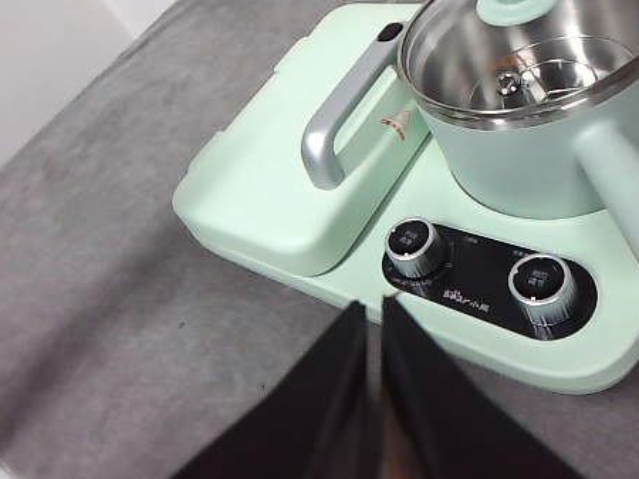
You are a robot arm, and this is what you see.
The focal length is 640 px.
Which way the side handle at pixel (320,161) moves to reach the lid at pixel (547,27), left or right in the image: right.
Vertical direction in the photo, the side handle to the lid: up.
